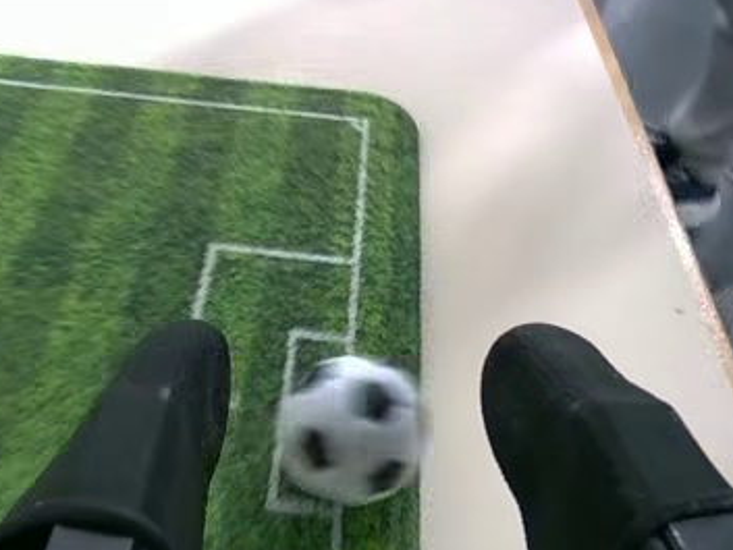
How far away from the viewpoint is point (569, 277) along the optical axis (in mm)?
178

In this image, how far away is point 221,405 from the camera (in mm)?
124

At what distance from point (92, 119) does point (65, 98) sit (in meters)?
0.012

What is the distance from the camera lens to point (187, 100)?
20.5cm

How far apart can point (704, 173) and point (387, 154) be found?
1.058 meters

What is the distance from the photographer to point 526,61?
0.234 m

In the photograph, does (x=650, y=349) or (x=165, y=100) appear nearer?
(x=650, y=349)

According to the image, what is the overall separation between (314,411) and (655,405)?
2.18 inches

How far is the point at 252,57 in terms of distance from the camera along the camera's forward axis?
0.224 meters

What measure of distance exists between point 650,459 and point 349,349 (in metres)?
0.086

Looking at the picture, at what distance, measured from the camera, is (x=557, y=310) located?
6.72 inches

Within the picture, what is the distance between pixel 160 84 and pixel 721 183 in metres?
1.093

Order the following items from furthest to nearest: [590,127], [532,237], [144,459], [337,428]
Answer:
[590,127] → [532,237] → [337,428] → [144,459]

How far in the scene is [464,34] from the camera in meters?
0.241

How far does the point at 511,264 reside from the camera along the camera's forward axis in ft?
0.586

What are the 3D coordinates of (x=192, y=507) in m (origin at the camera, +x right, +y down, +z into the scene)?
(-0.021, 0.028, 0.097)

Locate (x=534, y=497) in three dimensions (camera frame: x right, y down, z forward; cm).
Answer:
(2.1, 2.7, 10.1)

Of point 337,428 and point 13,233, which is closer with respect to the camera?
point 337,428

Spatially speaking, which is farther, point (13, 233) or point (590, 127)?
point (590, 127)

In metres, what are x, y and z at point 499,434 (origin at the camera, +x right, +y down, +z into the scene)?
(0.018, 0.022, 0.115)

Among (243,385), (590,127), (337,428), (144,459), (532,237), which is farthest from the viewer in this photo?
(590,127)

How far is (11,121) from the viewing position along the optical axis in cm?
19.4

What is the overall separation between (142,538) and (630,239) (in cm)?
14.6
